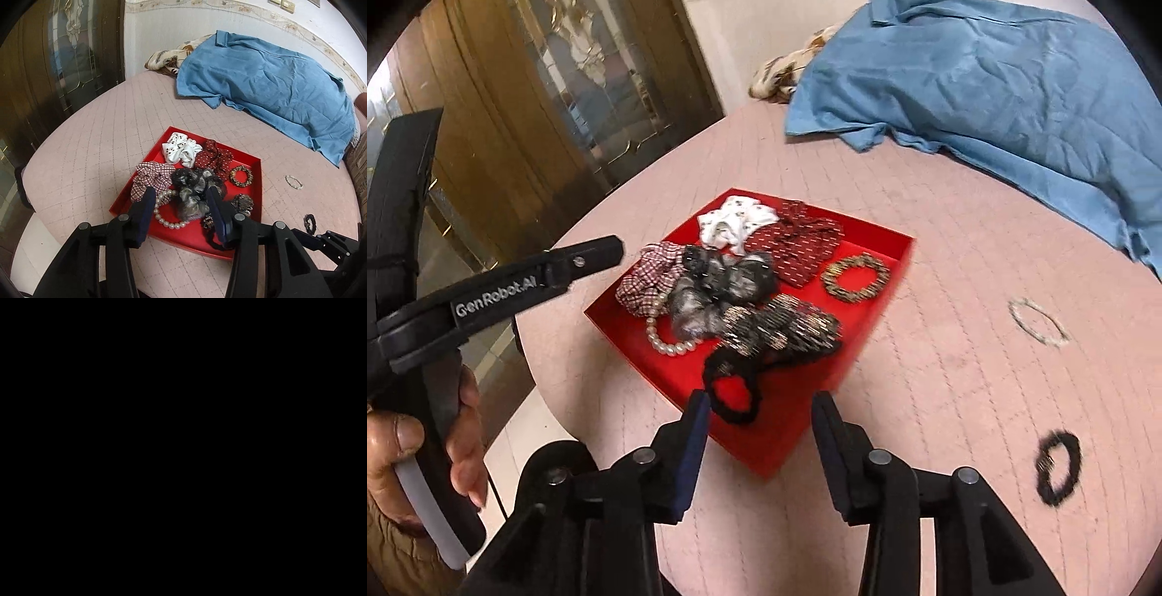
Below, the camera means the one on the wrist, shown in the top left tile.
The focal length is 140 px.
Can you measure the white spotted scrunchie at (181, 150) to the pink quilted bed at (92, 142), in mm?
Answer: Roughly 245 millimeters.
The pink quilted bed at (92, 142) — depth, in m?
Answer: Roughly 0.320 meters.
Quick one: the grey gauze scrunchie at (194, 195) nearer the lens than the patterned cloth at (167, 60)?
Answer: Yes.
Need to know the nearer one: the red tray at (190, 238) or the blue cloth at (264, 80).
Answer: The red tray.
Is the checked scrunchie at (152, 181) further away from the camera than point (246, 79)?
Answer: No.
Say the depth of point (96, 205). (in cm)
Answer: Roughly 21.2 centimeters.
